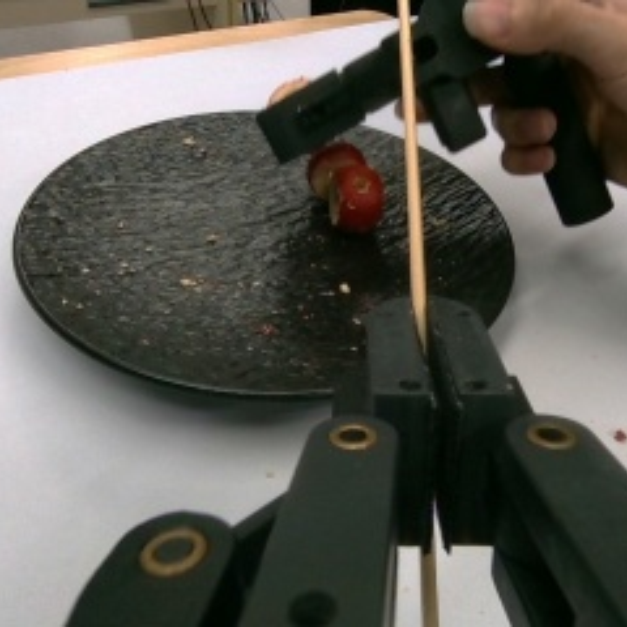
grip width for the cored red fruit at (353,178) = 2.3 centimetres
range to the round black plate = 23.1 centimetres
